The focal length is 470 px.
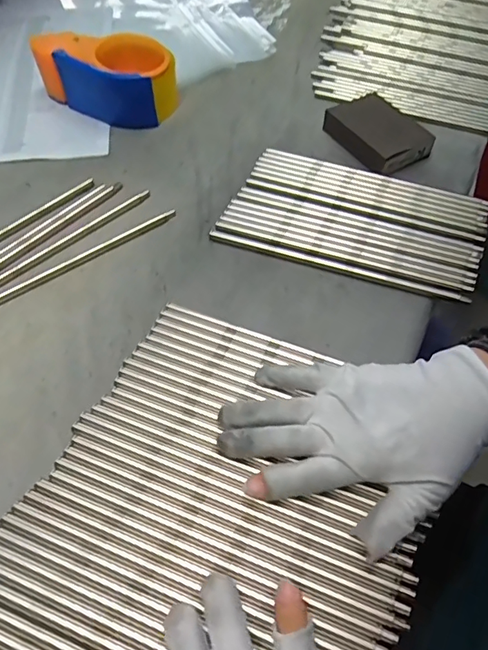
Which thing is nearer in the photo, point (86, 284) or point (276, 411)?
point (276, 411)

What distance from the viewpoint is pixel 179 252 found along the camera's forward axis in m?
0.408

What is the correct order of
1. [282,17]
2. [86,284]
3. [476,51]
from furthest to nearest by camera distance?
[282,17]
[476,51]
[86,284]

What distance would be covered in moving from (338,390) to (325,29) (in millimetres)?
528

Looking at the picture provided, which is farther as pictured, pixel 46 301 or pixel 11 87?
pixel 11 87

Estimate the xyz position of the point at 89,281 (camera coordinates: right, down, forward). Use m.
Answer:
(-0.125, -0.035, 0.391)

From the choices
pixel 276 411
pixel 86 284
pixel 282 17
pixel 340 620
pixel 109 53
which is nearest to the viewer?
pixel 340 620

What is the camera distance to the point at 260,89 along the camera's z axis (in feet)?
1.821

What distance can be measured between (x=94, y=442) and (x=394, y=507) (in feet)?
0.629

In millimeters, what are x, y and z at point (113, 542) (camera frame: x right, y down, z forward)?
(-75, 127, 279)

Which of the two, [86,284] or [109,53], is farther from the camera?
[109,53]

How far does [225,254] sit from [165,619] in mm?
269

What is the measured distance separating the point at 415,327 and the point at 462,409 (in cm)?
10.9

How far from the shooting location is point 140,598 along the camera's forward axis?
263mm

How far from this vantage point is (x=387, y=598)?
0.838ft

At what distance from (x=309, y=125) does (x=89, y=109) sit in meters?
0.237

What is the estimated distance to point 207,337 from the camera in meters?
0.355

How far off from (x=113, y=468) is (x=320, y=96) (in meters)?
0.465

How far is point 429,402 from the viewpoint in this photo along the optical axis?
27.5 centimetres

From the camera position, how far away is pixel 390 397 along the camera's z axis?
0.283 m

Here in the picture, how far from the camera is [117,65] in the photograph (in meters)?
0.504

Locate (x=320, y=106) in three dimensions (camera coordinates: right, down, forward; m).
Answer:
(0.089, -0.249, 0.530)

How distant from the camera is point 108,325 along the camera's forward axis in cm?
36.7
